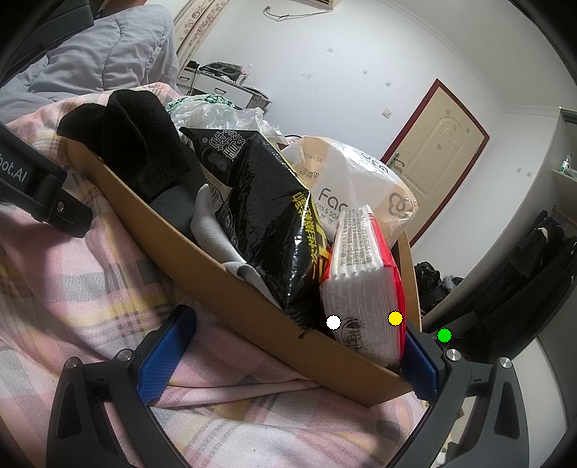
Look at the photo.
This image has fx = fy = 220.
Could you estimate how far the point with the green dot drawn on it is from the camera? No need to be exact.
1.1 meters
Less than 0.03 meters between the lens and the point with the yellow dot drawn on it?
No
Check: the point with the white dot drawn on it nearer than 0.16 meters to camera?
Yes
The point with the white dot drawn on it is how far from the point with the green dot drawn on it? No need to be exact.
1.6 meters
